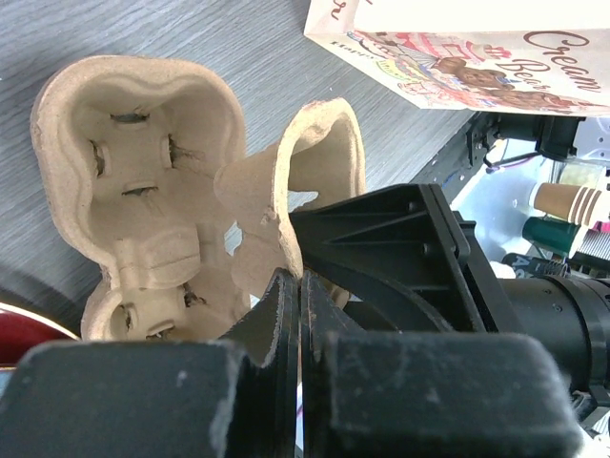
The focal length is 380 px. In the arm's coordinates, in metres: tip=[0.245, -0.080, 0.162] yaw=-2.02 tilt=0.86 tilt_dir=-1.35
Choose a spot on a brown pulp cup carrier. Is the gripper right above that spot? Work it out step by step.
Brown pulp cup carrier: pixel (134, 134)
Going straight down, the gripper lands at: (254, 253)
Gap right in the image ≈ -0.008 m
Gap up in the image ≈ 0.043 m
Image right, in the arm's axes = (cos(yaw), sin(yaw)) = (cos(-2.02), sin(-2.02)) = (-0.434, -0.901)
Image up, in the arm's axes = (-sin(yaw), cos(yaw)) = (0.901, -0.434)
Move = gap right × image right + gap up × image up = -0.008 × (-0.434, -0.901) + 0.043 × (0.901, -0.434) = (0.042, -0.011) m
New position = tip + move = (0.245, -0.080) + (0.042, -0.011) = (0.287, -0.091) m
Distance to move = √(0.042² + (-0.011)²) = 0.043 m
Lined up (within 0.02 m)? 0.043 ≥ 0.02, so no
